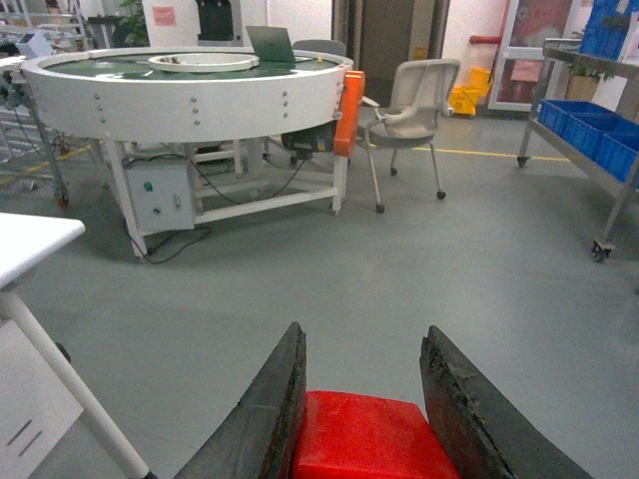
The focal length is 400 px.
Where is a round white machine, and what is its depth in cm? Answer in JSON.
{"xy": [101, 94], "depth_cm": 155.9}
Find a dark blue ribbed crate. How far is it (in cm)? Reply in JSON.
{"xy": [584, 132], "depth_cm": 234.6}
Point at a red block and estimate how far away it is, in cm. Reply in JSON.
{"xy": [355, 436], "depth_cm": 8.0}
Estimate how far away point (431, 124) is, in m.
2.435
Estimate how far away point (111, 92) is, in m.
1.548
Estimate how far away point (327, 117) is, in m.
1.975
